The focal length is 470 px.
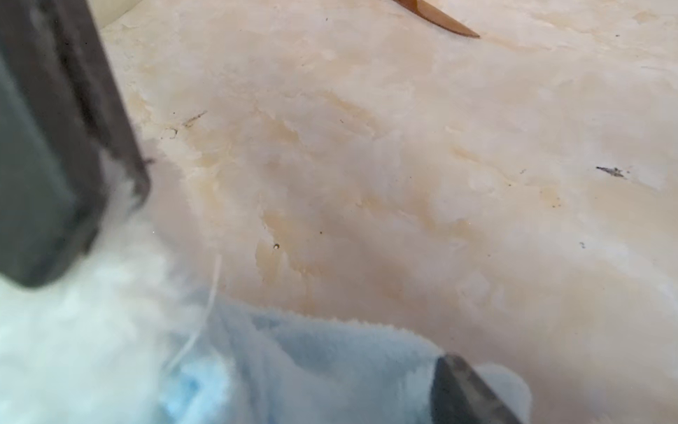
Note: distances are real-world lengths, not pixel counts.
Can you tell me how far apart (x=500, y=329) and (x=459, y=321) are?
0.02 meters

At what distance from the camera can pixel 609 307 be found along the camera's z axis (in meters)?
0.26

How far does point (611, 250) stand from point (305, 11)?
33.2cm

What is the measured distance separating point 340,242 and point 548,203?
0.407 feet

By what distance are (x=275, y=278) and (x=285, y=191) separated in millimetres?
62

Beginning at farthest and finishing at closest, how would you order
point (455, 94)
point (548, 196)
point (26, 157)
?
point (455, 94) → point (548, 196) → point (26, 157)

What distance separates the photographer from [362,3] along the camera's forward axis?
46.6 centimetres

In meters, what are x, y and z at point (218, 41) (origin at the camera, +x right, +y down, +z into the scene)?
(-0.122, -0.161, 0.445)

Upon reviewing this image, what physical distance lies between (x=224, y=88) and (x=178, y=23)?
0.14 m

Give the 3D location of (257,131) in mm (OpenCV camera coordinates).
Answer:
(-64, -59, 357)

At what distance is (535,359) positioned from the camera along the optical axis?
9.74 inches

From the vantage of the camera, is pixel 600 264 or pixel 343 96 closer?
pixel 600 264

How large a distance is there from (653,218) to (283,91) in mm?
256

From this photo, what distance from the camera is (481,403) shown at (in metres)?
0.09

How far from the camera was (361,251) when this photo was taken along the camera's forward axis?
0.29 m

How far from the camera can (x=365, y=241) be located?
291 mm

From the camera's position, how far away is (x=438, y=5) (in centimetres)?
44.9

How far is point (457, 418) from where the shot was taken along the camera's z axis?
0.304ft

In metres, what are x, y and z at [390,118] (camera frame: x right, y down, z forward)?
(0.036, -0.067, 0.355)

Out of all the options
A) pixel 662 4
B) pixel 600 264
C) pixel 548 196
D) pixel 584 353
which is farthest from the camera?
pixel 662 4

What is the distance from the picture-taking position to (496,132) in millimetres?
339

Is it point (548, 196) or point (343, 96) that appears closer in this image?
point (548, 196)

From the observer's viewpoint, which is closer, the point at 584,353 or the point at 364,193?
the point at 584,353
